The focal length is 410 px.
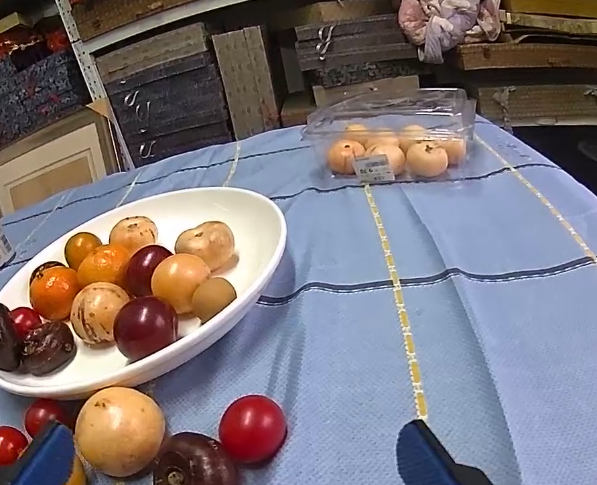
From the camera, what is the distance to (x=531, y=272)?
251 mm

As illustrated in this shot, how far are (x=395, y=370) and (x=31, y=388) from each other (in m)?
0.20

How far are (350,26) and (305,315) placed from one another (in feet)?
3.95

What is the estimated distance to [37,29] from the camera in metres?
1.42

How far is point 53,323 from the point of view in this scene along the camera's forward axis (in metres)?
0.24

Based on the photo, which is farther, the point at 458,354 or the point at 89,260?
the point at 89,260

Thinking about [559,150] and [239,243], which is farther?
[559,150]

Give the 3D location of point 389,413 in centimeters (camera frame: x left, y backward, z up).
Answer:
(-4.6, -18.2, -8.0)

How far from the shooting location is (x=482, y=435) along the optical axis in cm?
16.1

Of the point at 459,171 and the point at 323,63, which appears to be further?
the point at 323,63

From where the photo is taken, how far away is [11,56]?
1240 mm

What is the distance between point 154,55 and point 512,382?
1396 mm

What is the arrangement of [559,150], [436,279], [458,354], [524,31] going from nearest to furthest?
[458,354] < [436,279] < [524,31] < [559,150]

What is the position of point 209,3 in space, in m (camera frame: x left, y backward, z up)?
(0.244, -1.133, 0.776)

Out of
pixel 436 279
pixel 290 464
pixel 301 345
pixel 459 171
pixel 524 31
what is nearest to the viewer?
pixel 290 464

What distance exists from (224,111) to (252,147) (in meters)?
0.84

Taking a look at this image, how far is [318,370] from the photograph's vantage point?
214 mm

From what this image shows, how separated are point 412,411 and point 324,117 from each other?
1.049 ft

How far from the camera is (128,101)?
130.0cm

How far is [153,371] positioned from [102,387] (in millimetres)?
29

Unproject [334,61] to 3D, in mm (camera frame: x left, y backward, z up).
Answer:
(-131, -1229, 582)

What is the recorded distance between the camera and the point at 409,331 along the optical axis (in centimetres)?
22.8

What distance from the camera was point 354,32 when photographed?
1.19m
